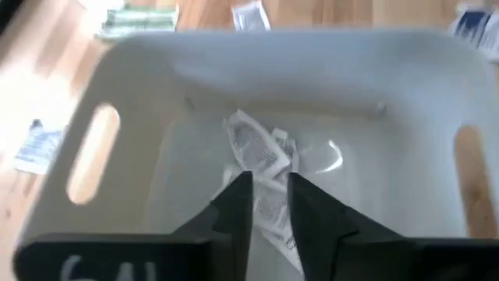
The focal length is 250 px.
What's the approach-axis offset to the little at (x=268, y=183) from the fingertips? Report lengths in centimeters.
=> Approx. 5.6 cm.
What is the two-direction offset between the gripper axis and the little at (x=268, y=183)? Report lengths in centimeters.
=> 0.1 cm right, 2.9 cm down.
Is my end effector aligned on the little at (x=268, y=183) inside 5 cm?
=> yes
